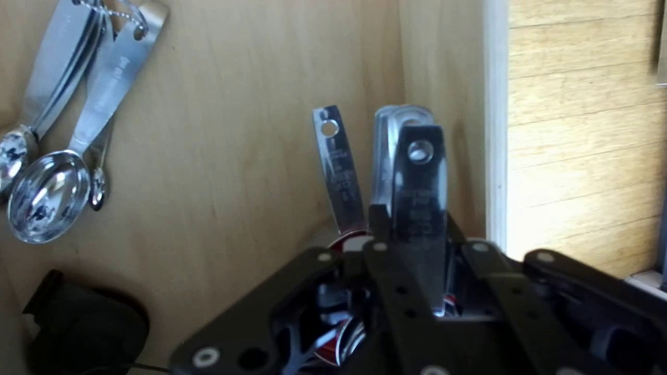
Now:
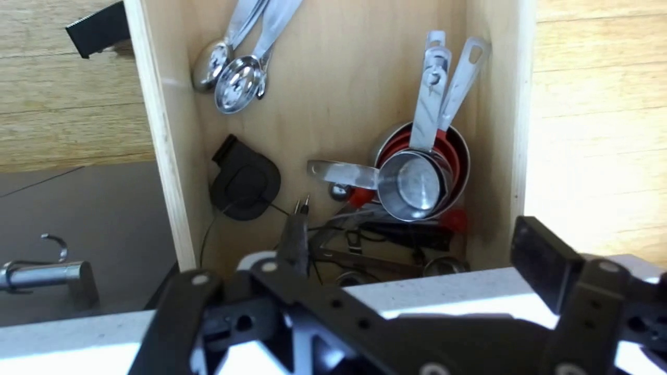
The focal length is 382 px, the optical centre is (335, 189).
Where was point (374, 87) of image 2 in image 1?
[280, 172]
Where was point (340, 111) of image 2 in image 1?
[231, 210]
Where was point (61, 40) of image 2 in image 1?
out of view
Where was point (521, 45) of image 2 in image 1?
[489, 133]
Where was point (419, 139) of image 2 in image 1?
hidden
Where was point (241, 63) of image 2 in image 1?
[50, 164]
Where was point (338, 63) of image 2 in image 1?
[222, 144]
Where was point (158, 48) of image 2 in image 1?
out of view
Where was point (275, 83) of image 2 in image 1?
[122, 180]
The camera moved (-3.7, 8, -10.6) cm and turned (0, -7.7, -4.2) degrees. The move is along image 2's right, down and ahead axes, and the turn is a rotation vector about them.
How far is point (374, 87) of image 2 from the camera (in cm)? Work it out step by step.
Match in image 1: (280, 172)
Lens distortion: small
Corrected for the turn = (280, 172) rotated by (0, 7.7, 4.2) degrees = (333, 170)
Disparity in y = 170 − 87 = 83 px
Pixels from centre = 170 − 189 = -19 px
Depth = (focal length × move down − pixels from centre × move ahead) / disparity = (382 × 8 − (-19) × (-10.6)) / 83 = (3056 − 201.4) / 83 = 2854.6 / 83 = 34.4 cm
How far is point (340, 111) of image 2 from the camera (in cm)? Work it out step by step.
Match in image 1: (231, 210)
Lens distortion: small
Corrected for the turn = (231, 210) rotated by (0, 7.7, 4.2) degrees = (283, 204)
Disparity in y = 204 − 111 = 93 px
Pixels from centre = 204 − 189 = 15 px
Depth = (focal length × move down − pixels from centre × move ahead) / disparity = (382 × 8 − 15 × (-10.6)) / 93 = (3056 − (-159)) / 93 = 3215 / 93 = 34.6 cm
